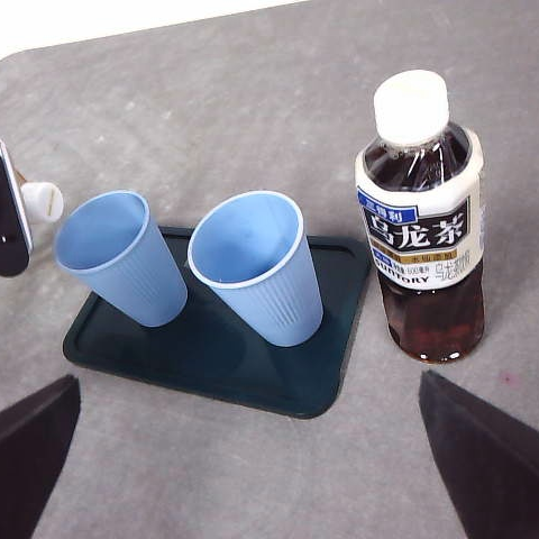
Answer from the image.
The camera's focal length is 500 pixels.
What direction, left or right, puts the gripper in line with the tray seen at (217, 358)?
left
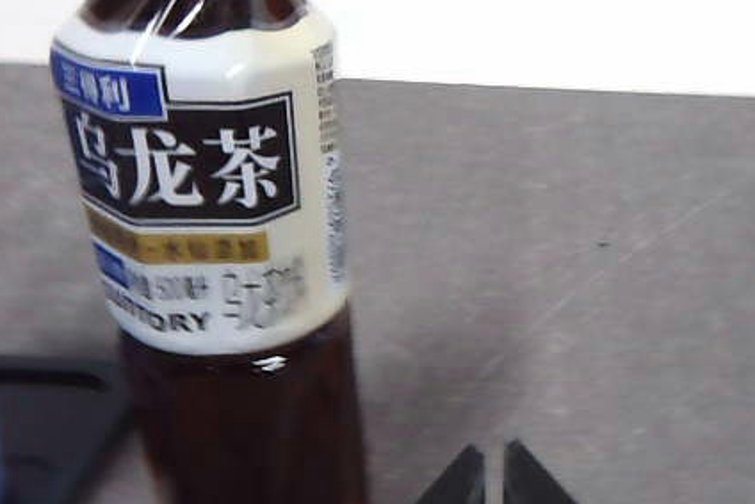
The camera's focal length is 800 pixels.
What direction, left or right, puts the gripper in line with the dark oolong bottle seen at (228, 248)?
left
